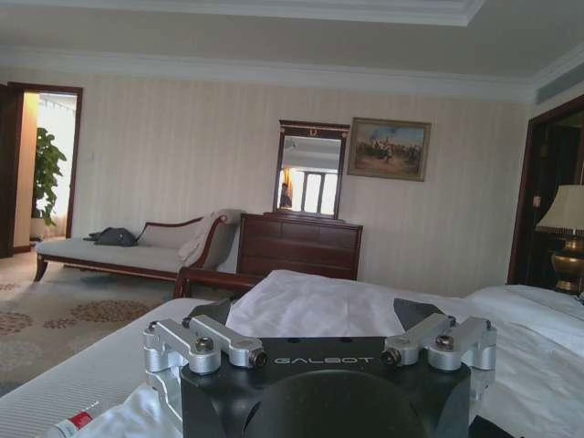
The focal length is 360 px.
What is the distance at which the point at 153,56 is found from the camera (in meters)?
3.808

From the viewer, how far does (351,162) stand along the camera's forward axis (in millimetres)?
3678

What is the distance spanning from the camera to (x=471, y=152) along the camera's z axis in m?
3.553

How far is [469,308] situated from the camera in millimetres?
1580

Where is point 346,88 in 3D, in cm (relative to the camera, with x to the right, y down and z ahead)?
(54.5, -137.7, 366.1)

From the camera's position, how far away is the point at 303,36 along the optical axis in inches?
120.12

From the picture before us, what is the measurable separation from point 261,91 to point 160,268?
205.2cm

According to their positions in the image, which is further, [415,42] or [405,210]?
[405,210]

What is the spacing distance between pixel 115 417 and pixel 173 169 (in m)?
3.577

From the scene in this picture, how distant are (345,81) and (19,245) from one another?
425.6cm

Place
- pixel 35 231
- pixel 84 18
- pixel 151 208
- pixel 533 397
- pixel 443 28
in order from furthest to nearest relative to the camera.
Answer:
pixel 35 231
pixel 151 208
pixel 84 18
pixel 443 28
pixel 533 397

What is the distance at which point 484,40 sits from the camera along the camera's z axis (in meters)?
2.839

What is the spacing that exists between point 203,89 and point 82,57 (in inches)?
56.06

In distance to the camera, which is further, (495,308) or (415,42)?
(415,42)

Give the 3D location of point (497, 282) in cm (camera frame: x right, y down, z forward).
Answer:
(202.8, 58.9, 353.5)

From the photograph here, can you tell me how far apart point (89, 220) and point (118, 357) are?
333.8 centimetres

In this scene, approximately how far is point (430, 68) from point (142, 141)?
304.4 cm

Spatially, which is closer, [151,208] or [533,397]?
[533,397]

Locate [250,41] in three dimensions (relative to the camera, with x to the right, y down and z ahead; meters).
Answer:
(-0.383, -1.644, 3.245)

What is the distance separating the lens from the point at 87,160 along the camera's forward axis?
155.79 inches

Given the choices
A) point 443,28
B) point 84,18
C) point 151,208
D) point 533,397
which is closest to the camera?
point 533,397

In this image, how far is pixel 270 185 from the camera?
3.775m

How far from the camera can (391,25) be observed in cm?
274.1
